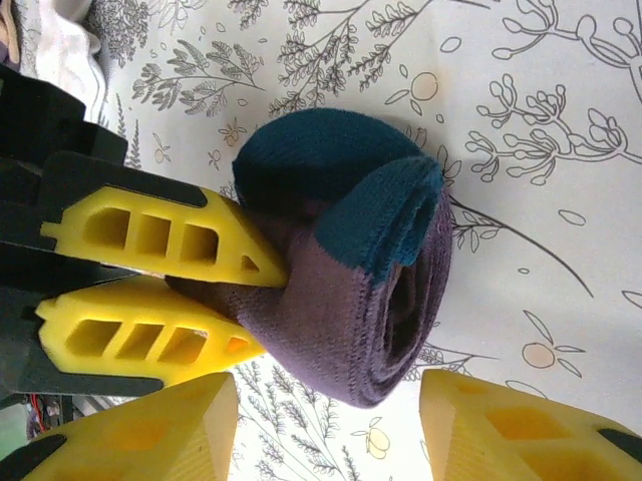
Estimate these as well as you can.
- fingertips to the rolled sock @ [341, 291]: 2.4 cm
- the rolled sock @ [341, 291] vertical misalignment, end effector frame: 2.2 cm up
